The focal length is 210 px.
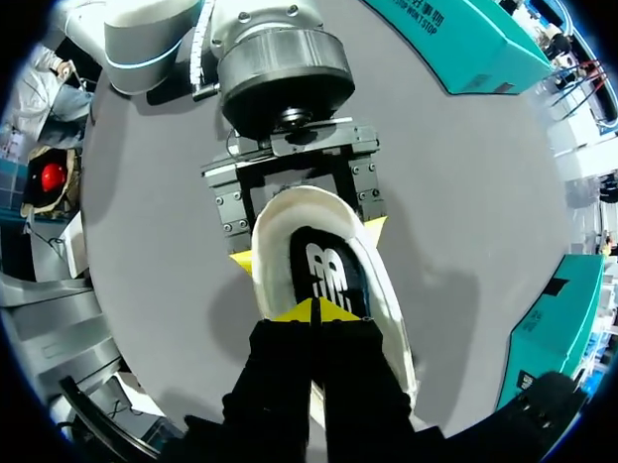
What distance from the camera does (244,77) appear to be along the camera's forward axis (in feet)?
0.208

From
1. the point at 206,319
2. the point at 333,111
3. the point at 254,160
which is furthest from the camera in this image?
the point at 206,319

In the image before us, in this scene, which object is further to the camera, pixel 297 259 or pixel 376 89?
pixel 376 89

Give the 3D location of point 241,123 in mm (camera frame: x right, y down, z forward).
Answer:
(-36, -56, 96)

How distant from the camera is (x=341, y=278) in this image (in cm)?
14.8

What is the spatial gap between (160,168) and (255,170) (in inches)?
5.00

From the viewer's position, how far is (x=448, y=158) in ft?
0.664

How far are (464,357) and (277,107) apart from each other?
35.1cm

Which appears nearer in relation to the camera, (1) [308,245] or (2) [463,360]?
(1) [308,245]

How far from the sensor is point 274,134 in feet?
0.411

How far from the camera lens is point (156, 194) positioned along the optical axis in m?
0.199

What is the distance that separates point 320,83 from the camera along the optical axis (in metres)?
0.070

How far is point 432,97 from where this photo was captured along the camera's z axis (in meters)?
0.204

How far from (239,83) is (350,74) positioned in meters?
0.049

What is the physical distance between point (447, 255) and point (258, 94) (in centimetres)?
23.5

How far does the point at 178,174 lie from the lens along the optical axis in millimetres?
200

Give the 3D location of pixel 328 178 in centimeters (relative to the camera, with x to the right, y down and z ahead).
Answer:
(1.9, -5.2, 20.2)

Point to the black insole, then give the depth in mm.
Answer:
[326,274], 153 mm
